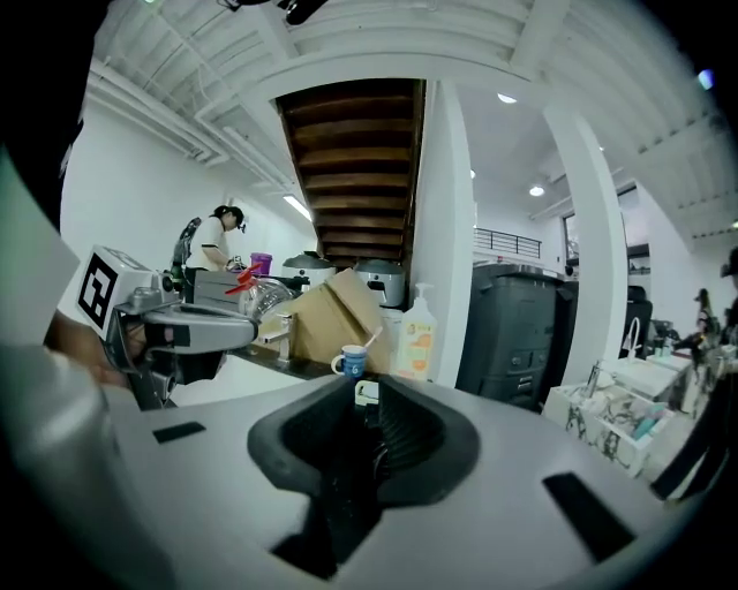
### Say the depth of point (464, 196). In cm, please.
72.2 cm.

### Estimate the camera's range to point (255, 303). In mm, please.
642 mm.

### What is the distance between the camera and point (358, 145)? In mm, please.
1477 mm.

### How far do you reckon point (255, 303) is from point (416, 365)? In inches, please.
25.7 in.

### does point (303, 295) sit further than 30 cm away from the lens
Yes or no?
Yes.

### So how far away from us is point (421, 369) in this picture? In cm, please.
45.0 cm.

